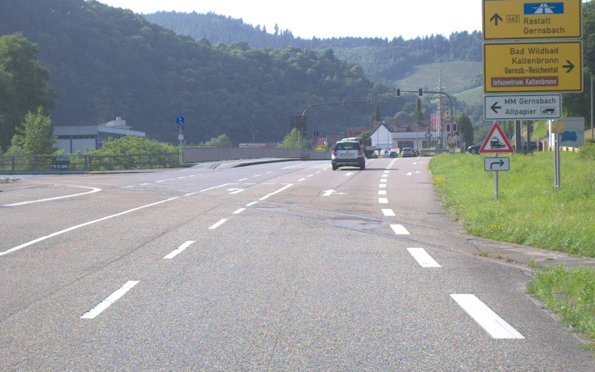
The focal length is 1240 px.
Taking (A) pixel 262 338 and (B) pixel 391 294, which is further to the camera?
(B) pixel 391 294

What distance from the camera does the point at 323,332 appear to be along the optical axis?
9628 millimetres

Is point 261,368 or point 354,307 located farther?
point 354,307

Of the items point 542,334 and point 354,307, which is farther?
point 354,307

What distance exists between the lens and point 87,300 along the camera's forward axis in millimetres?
11296

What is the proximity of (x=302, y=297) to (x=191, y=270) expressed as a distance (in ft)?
8.51

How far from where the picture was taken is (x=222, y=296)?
38.4 ft

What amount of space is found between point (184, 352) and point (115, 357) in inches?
21.9

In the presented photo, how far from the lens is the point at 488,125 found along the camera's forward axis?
28981 millimetres

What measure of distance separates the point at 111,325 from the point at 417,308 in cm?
278

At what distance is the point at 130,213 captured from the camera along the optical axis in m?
23.8

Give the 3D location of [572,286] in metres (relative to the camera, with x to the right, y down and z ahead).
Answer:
(2.64, 0.96, 11.91)

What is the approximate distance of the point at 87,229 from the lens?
19.6 meters

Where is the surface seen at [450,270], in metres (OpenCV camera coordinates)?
(1.78, 0.98, 14.43)

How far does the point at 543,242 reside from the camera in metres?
18.4

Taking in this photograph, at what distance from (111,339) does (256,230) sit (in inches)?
430

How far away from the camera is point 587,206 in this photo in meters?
22.1

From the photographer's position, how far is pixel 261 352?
8667mm

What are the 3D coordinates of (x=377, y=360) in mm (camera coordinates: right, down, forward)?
(534, 1161, 8315)

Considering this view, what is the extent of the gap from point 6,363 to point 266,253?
857cm

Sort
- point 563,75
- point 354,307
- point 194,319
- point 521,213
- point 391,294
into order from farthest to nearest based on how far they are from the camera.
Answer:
point 563,75, point 521,213, point 391,294, point 354,307, point 194,319

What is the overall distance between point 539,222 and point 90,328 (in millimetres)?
12086

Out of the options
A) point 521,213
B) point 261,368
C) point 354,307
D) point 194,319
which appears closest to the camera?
point 261,368
